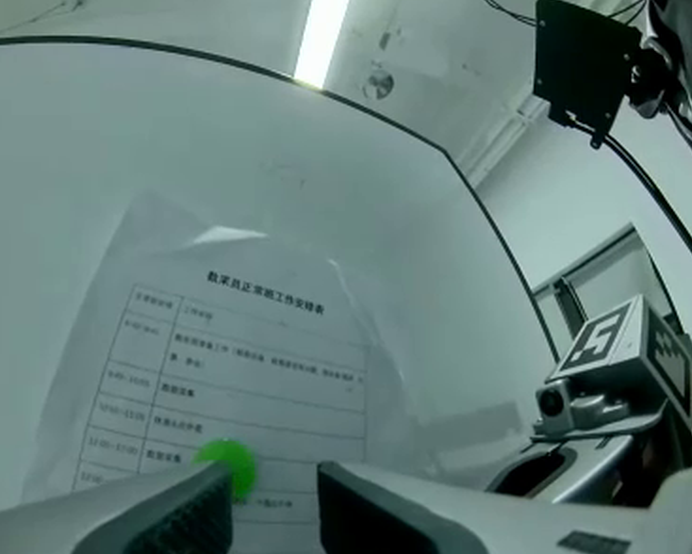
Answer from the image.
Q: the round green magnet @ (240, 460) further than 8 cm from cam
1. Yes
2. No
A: 1
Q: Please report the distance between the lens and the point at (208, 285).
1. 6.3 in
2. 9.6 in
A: 1
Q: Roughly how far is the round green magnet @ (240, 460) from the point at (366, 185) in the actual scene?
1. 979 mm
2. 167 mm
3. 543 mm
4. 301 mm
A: 4
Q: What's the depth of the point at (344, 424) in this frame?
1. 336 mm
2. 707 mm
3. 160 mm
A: 3
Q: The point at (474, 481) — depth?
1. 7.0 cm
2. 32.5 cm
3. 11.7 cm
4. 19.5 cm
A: 4
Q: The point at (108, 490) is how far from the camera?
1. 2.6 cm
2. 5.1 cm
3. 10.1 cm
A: 2
